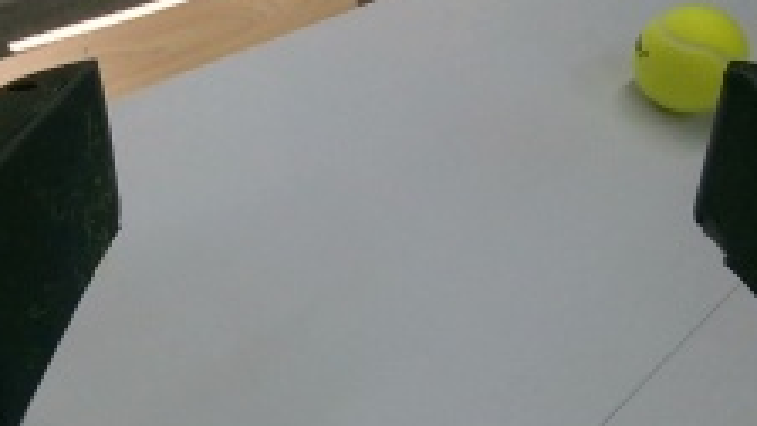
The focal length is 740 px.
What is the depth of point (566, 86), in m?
0.47
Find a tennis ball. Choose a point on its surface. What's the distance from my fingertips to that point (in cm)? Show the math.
Where the fingertips would meet: pixel (392, 133), depth ≈ 10.8 cm
Tennis ball: pixel (691, 38), depth ≈ 42.8 cm
Ahead = object depth − fingertip depth = 42.8 − 10.8 = 32.0 cm
Right of the fingertips ≈ 18.9 cm
Down from the fingertips ≈ -7.0 cm
Total distance = √(ahead² + right² + down²) = √(32.0² + 18.9² + (-7.0)²) = 37.8 cm
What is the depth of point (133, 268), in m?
0.33
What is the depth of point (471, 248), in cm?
36.3
